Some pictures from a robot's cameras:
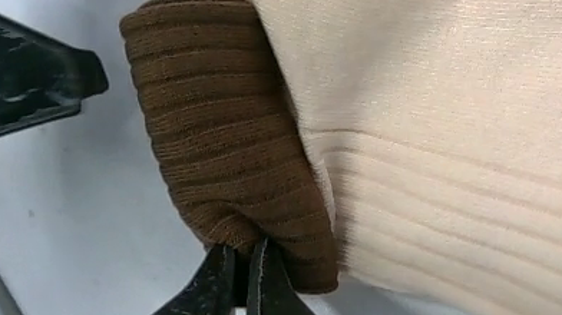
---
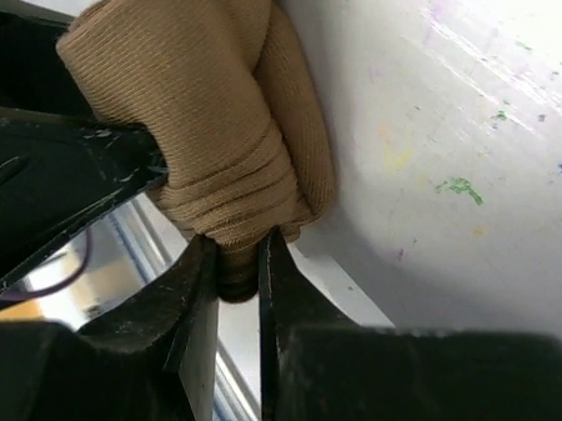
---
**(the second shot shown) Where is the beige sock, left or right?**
Left

